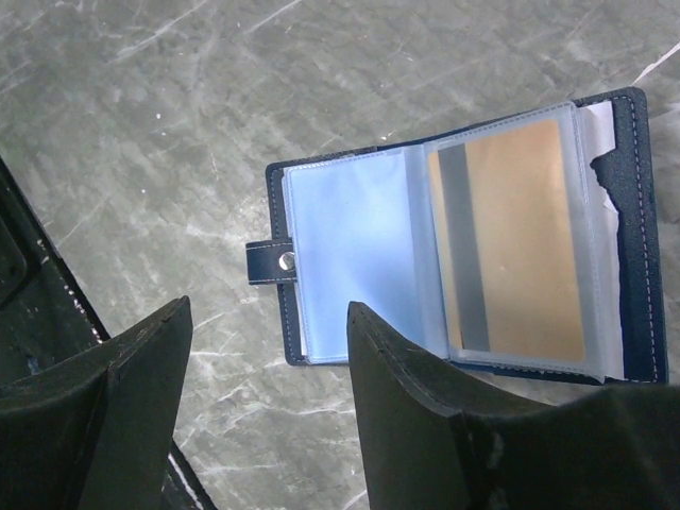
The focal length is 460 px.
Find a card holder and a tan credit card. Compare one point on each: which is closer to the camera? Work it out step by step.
Card holder: at (622, 167), depth ≈ 15.2 cm
Tan credit card: at (496, 174), depth ≈ 17.8 cm
Compare the depths: 15.2 < 17.8
Closer to the camera: card holder
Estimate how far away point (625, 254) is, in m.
0.15
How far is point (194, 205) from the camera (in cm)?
26.2
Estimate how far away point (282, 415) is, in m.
0.25
